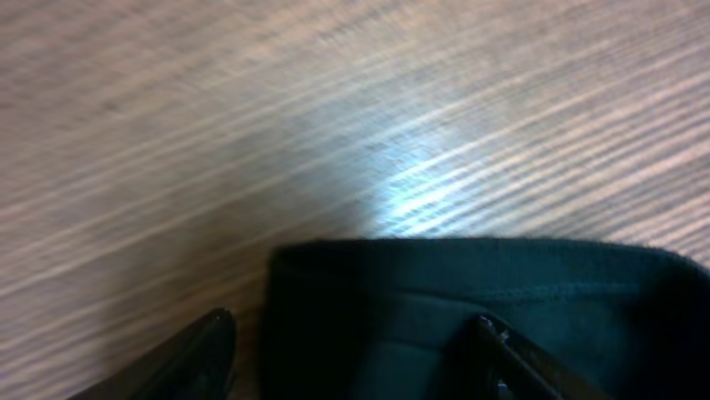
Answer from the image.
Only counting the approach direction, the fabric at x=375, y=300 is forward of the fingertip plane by 0.9 centimetres.
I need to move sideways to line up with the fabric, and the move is 0.6 centimetres right.
